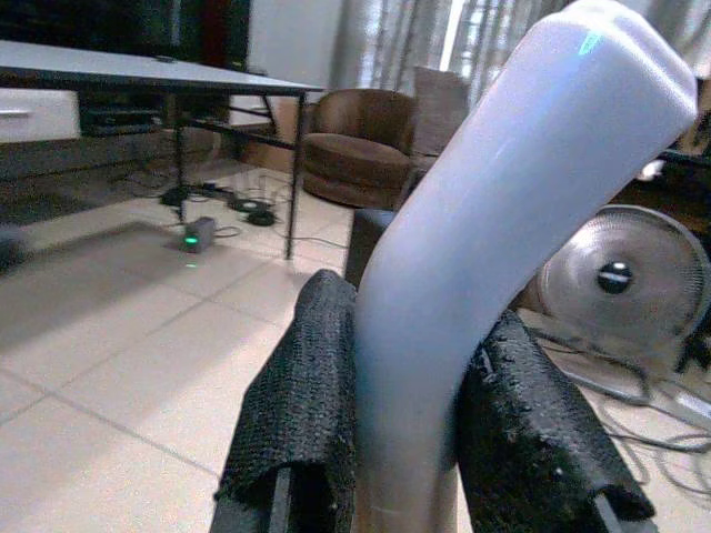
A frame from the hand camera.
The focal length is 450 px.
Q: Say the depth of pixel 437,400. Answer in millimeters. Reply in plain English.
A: That's 71mm.
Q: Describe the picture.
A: A gripper with black-covered fingers holds a curved white handle-like object in a tiled room with a brown armchair, a table, a fan and cables on the floor.
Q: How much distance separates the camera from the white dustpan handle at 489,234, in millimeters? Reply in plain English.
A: The depth is 65mm.
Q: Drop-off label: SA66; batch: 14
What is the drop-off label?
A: The drop-off label is SA66.
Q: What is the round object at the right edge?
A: It is a round fan with a wire grille.
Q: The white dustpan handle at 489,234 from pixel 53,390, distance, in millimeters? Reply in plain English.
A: roughly 1102mm
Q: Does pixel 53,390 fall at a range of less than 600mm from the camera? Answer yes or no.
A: no
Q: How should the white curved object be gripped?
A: Close both fingers firmly around its straight lower part, since its surface looks smooth and could slip.
